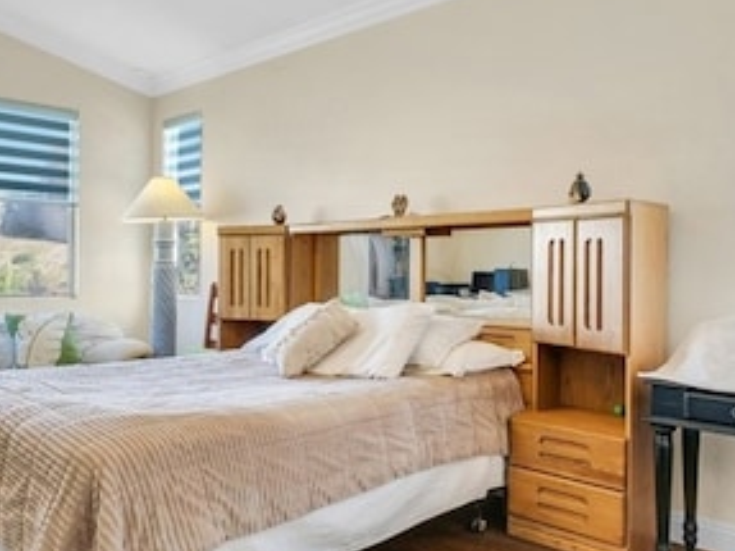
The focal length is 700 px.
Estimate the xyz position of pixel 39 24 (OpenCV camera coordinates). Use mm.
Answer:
(-2452, -1872, 5120)

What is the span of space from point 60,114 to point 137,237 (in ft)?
3.76

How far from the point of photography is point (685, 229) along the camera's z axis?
309 cm

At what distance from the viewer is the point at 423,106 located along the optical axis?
4.05m

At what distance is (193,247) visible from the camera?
18.3 feet

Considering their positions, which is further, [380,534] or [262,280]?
[262,280]

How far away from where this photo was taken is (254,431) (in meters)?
2.20

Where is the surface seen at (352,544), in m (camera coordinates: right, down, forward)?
(-0.06, 0.97, 2.51)

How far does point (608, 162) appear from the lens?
3313 mm

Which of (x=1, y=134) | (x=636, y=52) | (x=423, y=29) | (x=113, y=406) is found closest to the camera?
(x=113, y=406)

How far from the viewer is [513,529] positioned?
314cm

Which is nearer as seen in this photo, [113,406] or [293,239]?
[113,406]

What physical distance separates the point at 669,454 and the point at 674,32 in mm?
1815

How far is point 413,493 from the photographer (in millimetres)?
2743

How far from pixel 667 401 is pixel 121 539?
2.03 m

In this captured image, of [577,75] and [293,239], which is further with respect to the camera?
[293,239]

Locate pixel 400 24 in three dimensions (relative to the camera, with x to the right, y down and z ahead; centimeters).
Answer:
(19, -149, 415)

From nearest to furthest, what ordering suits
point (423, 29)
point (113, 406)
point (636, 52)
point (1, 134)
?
1. point (113, 406)
2. point (636, 52)
3. point (423, 29)
4. point (1, 134)

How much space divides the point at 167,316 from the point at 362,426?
3037mm

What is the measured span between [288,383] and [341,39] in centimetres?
249

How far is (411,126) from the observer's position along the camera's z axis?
4112mm

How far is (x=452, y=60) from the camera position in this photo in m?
3.91

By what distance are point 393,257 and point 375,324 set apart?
758 millimetres
